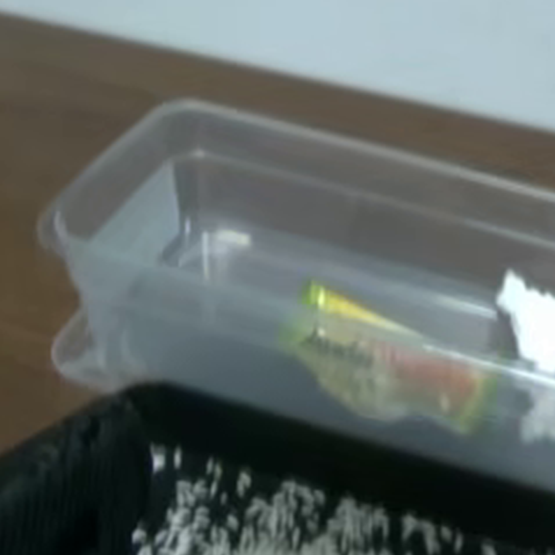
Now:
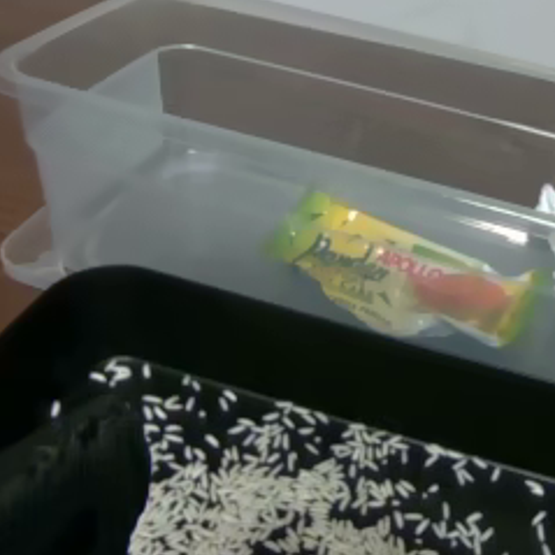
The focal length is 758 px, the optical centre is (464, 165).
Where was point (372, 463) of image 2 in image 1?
[360, 536]
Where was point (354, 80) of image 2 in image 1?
[343, 181]
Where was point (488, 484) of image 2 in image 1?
[453, 552]
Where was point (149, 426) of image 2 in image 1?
[182, 508]
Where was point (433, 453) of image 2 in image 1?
[408, 525]
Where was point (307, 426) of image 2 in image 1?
[308, 504]
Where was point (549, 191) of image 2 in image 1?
[511, 277]
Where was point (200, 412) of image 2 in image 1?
[223, 494]
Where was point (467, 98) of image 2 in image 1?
[441, 200]
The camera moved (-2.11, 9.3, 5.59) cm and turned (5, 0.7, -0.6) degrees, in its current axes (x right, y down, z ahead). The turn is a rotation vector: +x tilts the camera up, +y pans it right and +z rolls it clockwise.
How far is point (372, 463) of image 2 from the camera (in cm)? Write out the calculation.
Match in image 1: (360, 536)
Lens distortion: small
Without the rotation = (360, 536) rotated by (-5, -0.7, 0.6) degrees = (341, 621)
Parallax in y = 621 - 463 = 158 px
Pixels from centre = 621 - 165 = 456 px
Depth = (focal length * move down - pixels from centre * move ahead) / parallax = (758 * 9.3 - 456 * 5.59) / 158 = (7049.4 - 2549.04) / 158 = 4500.36 / 158 = 28.5 cm
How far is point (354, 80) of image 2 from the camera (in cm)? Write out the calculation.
Match in image 1: (343, 181)
Lens distortion: small
Without the rotation = (343, 181) rotated by (-5, -0.7, 0.6) degrees = (332, 246)
Parallax in y = 246 - 80 = 166 px
Pixels from centre = 246 - 165 = 81 px
Depth = (focal length * move down - pixels from centre * move ahead) / parallax = (758 * 9.3 - 81 * 5.59) / 166 = (7049.4 - 452.79) / 166 = 6596.61 / 166 = 39.7 cm
